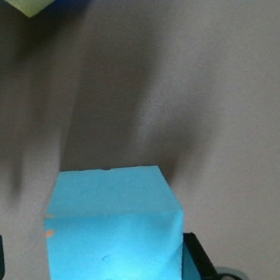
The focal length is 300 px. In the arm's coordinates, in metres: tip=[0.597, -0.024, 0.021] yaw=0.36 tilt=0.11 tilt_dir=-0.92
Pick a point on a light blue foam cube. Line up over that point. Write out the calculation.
Light blue foam cube: at (114, 244)
Where the gripper would land: (92, 242)
Error right in the image ≈ 0.011 m
Error up in the image ≈ 0.019 m
Image right, in the arm's axes = (cos(yaw), sin(yaw)) = (cos(0.36), sin(0.36)) = (0.936, 0.352)
Image up, in the arm's axes = (-sin(yaw), cos(yaw)) = (-0.352, 0.936)
Move = error right · image right + error up · image up = 0.011 · (0.936, 0.352) + 0.019 · (-0.352, 0.936) = (0.004, 0.022) m
New position = tip + move = (0.597, -0.024) + (0.004, 0.022) = (0.601, -0.002) m
Length of the move = √(0.004² + 0.022²) = 0.022 m
Lined up to begin with (within 0.02 m)? 0.022 ≥ 0.02, so no
